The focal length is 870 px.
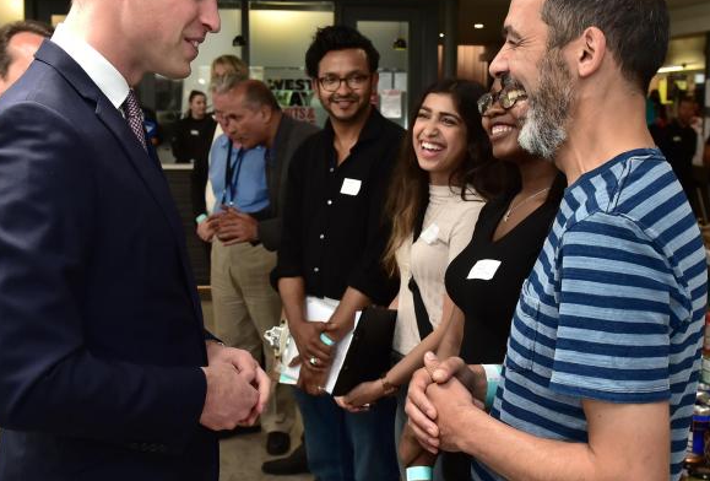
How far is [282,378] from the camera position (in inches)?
99.3

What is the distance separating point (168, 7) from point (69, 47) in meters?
0.14

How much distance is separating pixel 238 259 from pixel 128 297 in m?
2.61

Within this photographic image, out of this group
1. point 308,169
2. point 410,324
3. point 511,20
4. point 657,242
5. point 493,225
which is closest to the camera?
point 657,242

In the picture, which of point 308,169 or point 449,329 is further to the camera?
point 308,169

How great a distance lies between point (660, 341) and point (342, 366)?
55.9 inches

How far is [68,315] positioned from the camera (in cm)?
100

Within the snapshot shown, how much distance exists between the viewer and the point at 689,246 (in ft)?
3.26

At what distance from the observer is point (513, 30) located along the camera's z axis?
1.10 metres

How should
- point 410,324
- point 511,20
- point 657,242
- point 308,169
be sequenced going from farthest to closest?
point 308,169, point 410,324, point 511,20, point 657,242

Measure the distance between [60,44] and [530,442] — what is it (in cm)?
77

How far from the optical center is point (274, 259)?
365cm

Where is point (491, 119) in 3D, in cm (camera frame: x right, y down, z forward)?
(29, -25, 182)

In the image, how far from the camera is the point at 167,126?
35.4ft

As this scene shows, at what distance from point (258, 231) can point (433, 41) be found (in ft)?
27.1

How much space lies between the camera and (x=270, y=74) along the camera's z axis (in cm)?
1101

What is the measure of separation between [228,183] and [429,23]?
317 inches

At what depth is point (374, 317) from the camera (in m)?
2.26

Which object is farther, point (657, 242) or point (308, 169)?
point (308, 169)

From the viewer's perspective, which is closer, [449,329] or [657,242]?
[657,242]

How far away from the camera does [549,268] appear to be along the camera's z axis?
1.02 metres

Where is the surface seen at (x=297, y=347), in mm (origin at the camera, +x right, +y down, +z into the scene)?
(-167, 313, 2550)

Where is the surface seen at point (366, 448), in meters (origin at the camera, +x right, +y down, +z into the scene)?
(0.03, 0.55, 2.32)
